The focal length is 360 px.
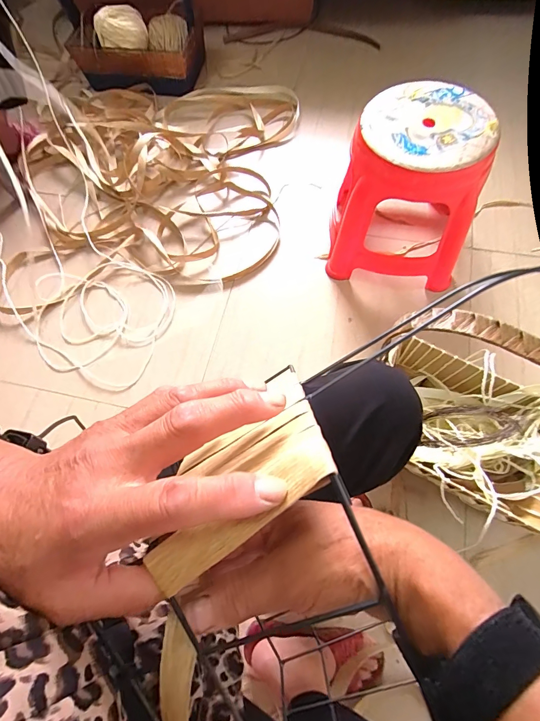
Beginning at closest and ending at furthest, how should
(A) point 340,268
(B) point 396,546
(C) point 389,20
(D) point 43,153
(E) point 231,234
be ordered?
(B) point 396,546 → (A) point 340,268 → (E) point 231,234 → (D) point 43,153 → (C) point 389,20

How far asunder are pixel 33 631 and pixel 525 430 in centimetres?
77.3

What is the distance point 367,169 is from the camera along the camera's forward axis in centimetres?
73.0

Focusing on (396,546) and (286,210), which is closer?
(396,546)

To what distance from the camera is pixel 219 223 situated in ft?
3.445

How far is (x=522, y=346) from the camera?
0.411 metres

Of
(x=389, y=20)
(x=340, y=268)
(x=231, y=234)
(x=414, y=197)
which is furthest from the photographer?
(x=389, y=20)

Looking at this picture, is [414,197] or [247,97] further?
[247,97]

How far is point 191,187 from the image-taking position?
3.699 feet

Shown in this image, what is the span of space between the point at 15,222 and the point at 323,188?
97.0 centimetres

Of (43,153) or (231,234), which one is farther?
(43,153)

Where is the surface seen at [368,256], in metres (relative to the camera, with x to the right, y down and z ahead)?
(0.240, -0.252, 0.878)

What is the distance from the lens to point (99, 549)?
0.153 m

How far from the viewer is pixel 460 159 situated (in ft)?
2.181

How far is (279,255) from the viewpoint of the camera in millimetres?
1013

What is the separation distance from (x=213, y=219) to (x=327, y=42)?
0.996 m

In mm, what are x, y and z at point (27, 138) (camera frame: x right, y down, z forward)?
(-788, -720, 1175)

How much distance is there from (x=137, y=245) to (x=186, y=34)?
0.851m

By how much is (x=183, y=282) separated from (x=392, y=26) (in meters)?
1.403

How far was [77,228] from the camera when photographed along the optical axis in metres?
1.101

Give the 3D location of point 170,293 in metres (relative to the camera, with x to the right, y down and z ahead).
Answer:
(-0.271, -0.182, 0.989)

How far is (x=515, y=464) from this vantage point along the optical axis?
0.671 meters

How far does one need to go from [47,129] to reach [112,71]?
0.308 m
